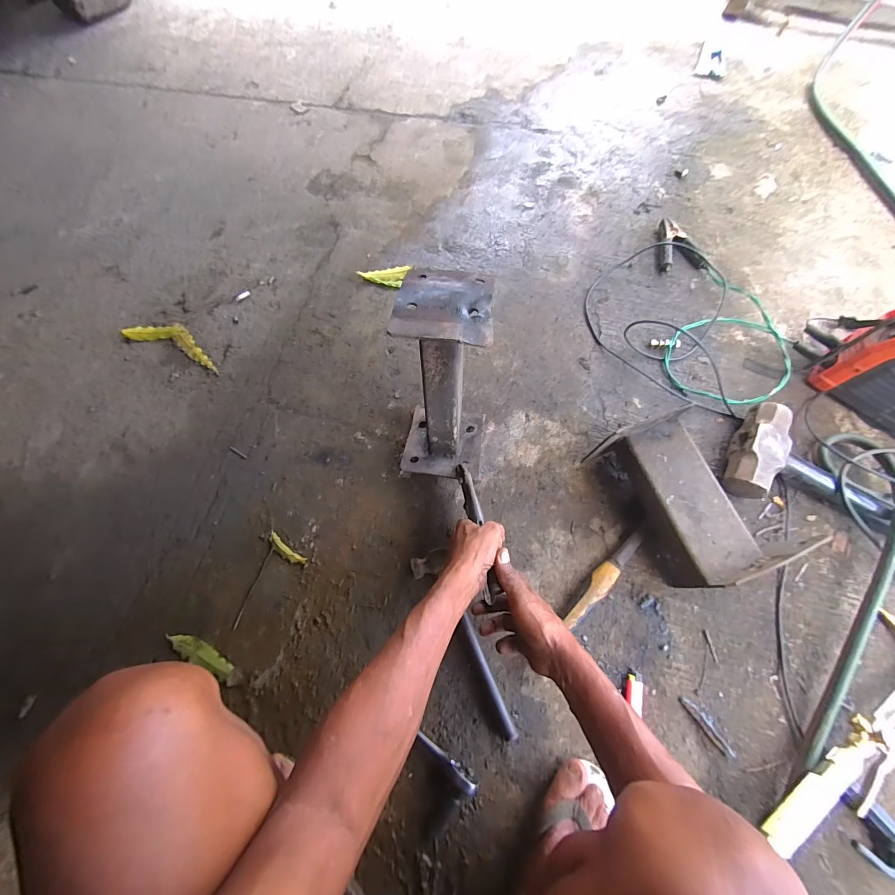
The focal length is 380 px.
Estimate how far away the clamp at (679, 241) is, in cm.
83.0
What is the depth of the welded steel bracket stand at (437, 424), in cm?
58.6
